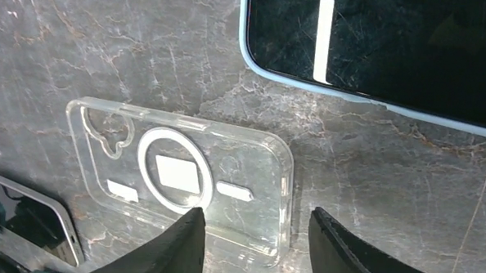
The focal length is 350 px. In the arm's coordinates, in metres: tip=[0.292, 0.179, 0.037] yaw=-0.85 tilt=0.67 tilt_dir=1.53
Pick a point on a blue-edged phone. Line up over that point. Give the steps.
Blue-edged phone: pixel (439, 51)
Going straight down, the gripper lands at: (287, 186)
Error right in the image ~ 0.056 m
Error up in the image ~ 0.067 m
Image right, in the arm's axes = (cos(yaw), sin(yaw)) = (cos(-0.85), sin(-0.85)) = (0.660, -0.751)
Image up, in the arm's axes = (-sin(yaw), cos(yaw)) = (0.751, 0.660)
Move = error right * image right + error up * image up = 0.056 * (0.660, -0.751) + 0.067 * (0.751, 0.660) = (0.087, 0.002) m
Goal = tip + move = (0.292, 0.179) + (0.087, 0.002) = (0.379, 0.181) m
Distance to move = sqrt(0.087**2 + 0.002**2) = 0.087 m
Lined up before the move (within 0.02 m)? 0.087 >= 0.02, so no
